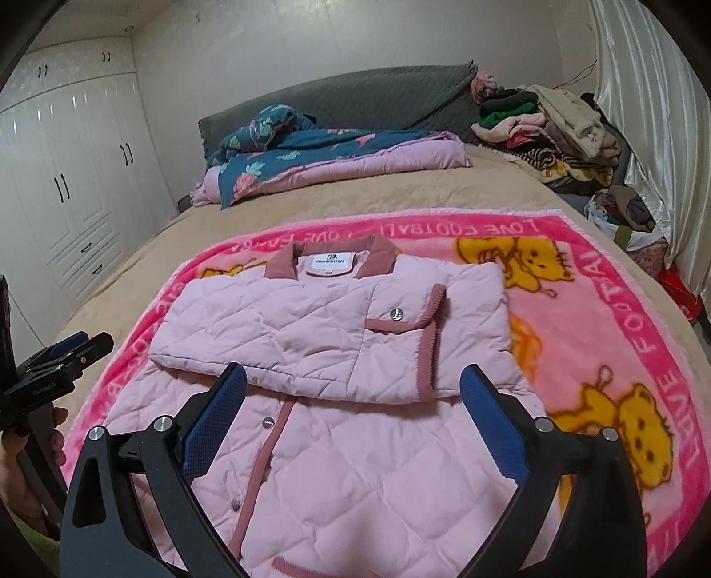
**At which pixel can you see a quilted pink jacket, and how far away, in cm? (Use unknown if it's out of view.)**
(338,338), 28.5 centimetres

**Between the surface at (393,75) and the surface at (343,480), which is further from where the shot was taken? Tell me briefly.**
The surface at (393,75) is the farther one.

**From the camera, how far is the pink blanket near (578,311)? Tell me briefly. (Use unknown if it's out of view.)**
Close to 30.7 centimetres.

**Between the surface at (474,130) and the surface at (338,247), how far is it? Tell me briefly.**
About 166.0 centimetres, straight-line.

